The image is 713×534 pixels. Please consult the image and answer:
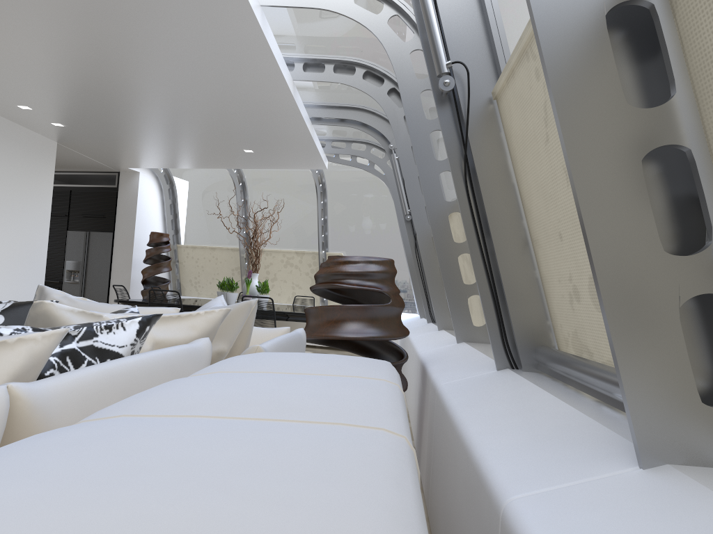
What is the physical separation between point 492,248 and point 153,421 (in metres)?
2.18

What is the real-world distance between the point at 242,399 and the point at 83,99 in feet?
22.0

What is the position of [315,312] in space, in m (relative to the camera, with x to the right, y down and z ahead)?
(-0.23, 0.26, 3.49)

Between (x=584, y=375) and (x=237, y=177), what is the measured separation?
32.5 feet

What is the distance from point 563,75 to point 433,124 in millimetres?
3176

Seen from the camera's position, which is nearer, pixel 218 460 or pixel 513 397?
pixel 218 460

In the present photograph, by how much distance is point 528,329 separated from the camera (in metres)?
2.63

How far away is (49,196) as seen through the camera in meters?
8.83

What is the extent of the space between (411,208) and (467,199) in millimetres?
3102

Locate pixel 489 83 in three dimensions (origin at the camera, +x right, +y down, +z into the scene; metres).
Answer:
(0.58, -0.80, 2.69)

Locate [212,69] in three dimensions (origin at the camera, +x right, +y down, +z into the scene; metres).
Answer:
(-1.27, -1.75, 5.44)

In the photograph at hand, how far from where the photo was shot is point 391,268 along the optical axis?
11.7 feet

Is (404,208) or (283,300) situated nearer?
(404,208)

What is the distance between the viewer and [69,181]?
41.3ft

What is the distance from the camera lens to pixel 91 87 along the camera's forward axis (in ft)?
20.4

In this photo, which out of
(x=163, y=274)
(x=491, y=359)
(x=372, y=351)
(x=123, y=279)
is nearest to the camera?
(x=491, y=359)

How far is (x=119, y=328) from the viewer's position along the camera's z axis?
138 cm

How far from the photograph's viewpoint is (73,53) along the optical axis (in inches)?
209

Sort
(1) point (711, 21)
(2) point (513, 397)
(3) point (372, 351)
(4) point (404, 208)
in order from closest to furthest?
(1) point (711, 21), (2) point (513, 397), (3) point (372, 351), (4) point (404, 208)

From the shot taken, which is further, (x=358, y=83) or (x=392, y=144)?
(x=392, y=144)

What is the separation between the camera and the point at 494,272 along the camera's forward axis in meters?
2.73

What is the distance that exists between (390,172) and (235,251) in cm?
400

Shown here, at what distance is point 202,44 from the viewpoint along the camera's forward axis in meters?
4.90
